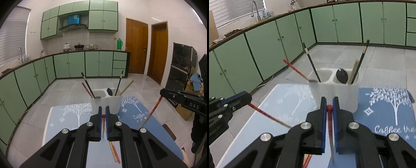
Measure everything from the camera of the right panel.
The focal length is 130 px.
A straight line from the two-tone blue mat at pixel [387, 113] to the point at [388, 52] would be 1673 millimetres long.
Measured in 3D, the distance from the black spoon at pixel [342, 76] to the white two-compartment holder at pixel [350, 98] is 71 millimetres.
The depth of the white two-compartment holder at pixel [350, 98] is 353 millimetres.
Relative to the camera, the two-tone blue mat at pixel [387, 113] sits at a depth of 345 millimetres.
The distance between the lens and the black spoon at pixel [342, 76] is 376 millimetres.
